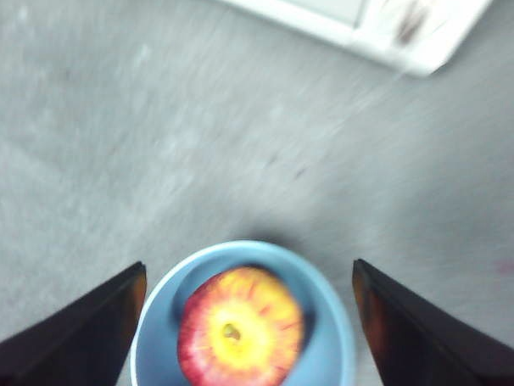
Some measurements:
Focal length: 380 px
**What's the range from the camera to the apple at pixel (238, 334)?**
Roughly 0.21 m

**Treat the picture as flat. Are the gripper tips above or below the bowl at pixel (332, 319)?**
Above

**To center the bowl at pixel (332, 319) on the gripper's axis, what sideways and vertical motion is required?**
Right 0.05 m / down 0.08 m

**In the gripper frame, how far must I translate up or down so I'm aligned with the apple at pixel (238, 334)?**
Down 0.08 m

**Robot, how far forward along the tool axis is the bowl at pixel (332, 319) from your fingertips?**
Roughly 0.07 m

